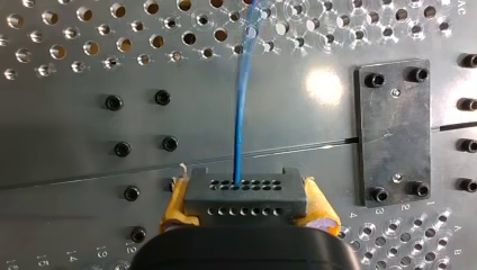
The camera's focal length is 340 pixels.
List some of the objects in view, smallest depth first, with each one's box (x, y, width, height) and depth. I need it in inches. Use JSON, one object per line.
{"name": "black bolt", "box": [105, 96, 19, 15], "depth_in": 8.4}
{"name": "black bolt", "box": [154, 90, 17, 16], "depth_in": 8.6}
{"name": "blue cable", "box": [234, 0, 24, 186], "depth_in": 8.7}
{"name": "black bolt", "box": [114, 142, 18, 16], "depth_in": 8.7}
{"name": "black bolt", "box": [162, 136, 17, 16], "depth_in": 8.8}
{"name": "black bolt", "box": [364, 73, 22, 15], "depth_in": 8.9}
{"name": "black bolt", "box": [124, 186, 17, 15], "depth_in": 9.0}
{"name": "black bolt", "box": [408, 68, 21, 15], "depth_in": 9.0}
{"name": "black metal plate", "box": [357, 60, 74, 147], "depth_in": 9.2}
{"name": "black bolt", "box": [130, 226, 16, 17], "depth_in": 9.2}
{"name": "black bolt", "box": [371, 187, 17, 15], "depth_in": 9.4}
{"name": "black bolt", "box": [412, 182, 18, 15], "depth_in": 9.6}

